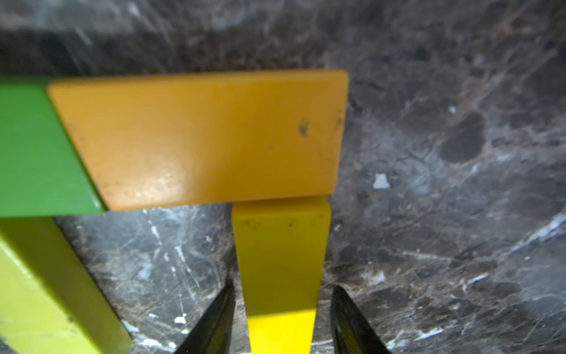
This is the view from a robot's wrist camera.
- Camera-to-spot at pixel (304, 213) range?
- 6.0 cm.
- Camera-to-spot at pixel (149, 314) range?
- 9.7 cm.
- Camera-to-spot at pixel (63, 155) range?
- 4.5 cm.
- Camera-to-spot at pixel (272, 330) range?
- 8.9 cm.
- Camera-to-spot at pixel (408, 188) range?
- 7.6 cm.
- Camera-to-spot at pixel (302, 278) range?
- 7.4 cm.
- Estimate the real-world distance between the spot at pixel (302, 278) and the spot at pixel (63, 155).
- 7.5 cm.
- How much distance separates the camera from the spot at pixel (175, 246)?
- 7.9 cm.
